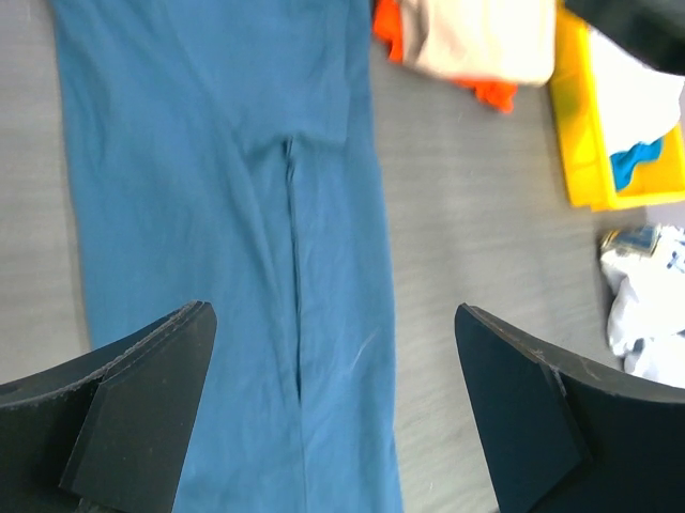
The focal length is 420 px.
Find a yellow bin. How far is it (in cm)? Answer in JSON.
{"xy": [657, 182], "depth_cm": 66.7}
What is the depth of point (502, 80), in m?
0.491
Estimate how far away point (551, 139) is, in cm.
57.6
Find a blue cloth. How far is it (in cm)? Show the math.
Location: (225, 176)
Edge pixels: (82, 268), (388, 242)
Size in the image = sqrt((388 - 82)^2 + (268 - 242)^2) = 307 px
Real size ≈ 24.9 cm
Distance = focal length * real size / size in the image = 420 * 24.9 / 307 = 34.1 cm
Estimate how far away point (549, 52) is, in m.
0.532
